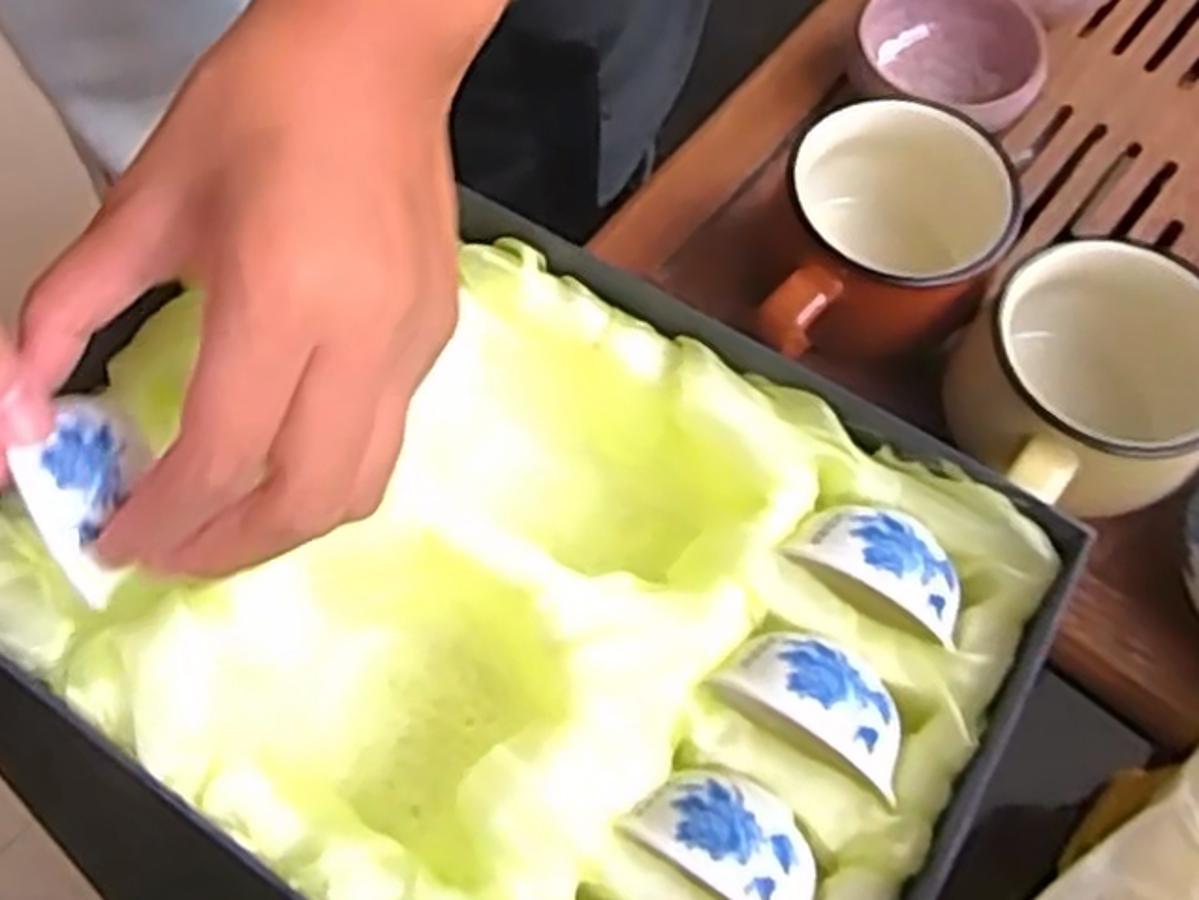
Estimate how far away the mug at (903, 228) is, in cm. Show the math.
Opposite edges: (787, 208), (1021, 208)
Actual size ≈ 7.6 cm
Apparent size = 1021 - 787 = 234 px
Focal length ≈ 1220 px
Distance from the camera = focal length * actual size / apparent size = 1220 * 7.6 / 234 = 39.6 cm
